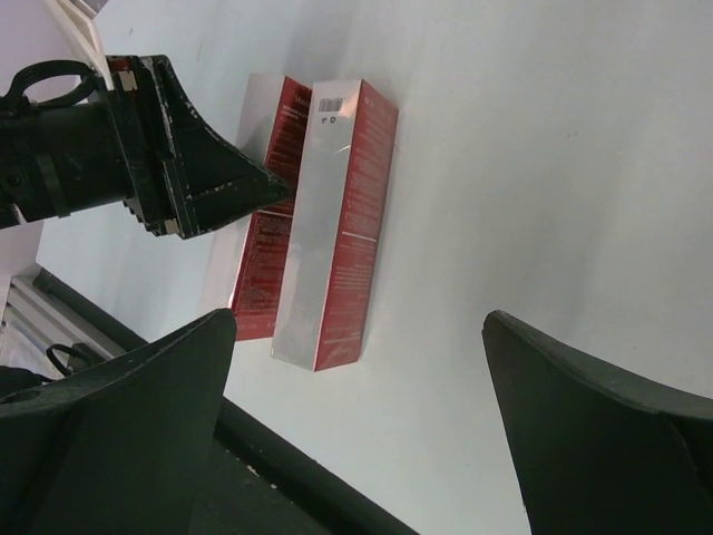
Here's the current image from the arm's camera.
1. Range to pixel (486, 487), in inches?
It's about 11.1 in away.
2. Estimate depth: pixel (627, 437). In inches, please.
2.7 in or so.
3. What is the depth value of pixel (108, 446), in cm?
I'd estimate 7.7 cm.
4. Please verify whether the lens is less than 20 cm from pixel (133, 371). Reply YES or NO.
YES
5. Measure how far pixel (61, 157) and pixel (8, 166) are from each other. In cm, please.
roughly 2.2 cm
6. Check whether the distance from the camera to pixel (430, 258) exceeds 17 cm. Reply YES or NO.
YES
